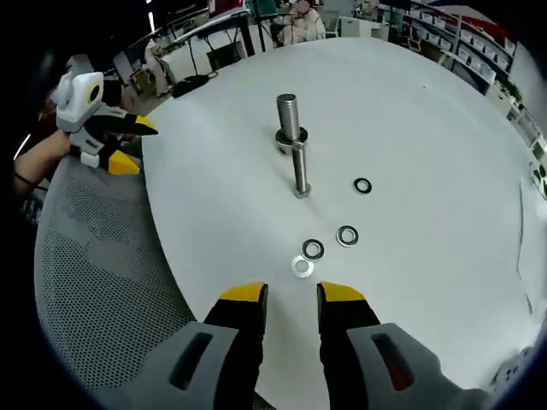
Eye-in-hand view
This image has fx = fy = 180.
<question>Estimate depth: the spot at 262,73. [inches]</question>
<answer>13.3</answer>
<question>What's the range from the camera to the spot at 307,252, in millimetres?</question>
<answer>147</answer>
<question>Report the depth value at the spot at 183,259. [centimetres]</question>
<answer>15.8</answer>
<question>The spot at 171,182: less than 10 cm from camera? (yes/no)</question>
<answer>no</answer>
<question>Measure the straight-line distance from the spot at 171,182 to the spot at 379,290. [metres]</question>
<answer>0.268</answer>
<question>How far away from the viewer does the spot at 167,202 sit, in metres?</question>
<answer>0.196</answer>
